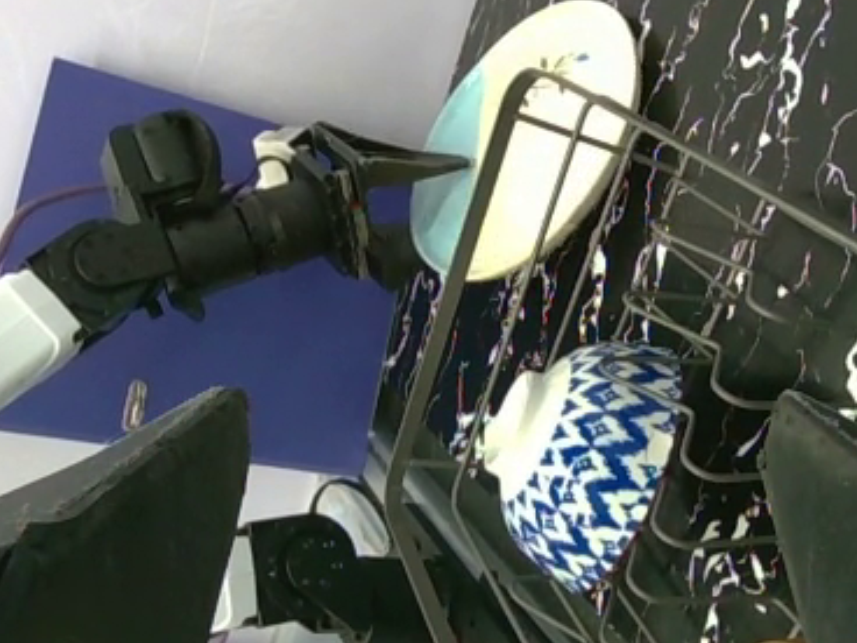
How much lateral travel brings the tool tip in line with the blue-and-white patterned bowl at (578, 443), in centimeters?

right: 3.1 cm

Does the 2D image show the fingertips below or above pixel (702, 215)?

below

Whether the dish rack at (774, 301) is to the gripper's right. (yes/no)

yes

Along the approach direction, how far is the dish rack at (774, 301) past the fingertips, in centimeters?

18.9 cm

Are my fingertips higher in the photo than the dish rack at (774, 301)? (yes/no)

no

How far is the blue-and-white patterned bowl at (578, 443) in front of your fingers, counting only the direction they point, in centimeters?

10.8 cm

